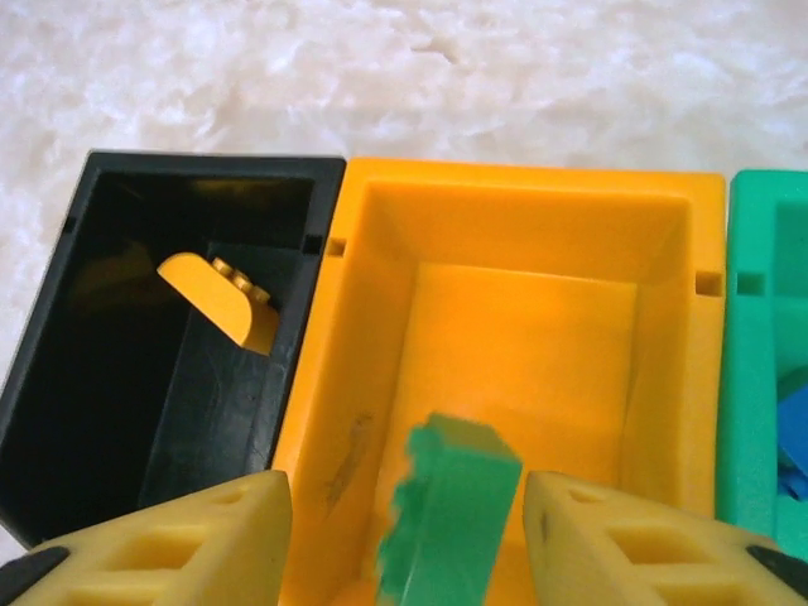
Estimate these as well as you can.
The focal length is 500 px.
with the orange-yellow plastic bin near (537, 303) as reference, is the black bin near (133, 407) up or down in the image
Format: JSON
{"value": "down"}
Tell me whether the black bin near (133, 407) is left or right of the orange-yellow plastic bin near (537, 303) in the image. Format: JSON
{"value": "left"}
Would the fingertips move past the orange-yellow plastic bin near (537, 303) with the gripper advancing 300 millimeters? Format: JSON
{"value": true}
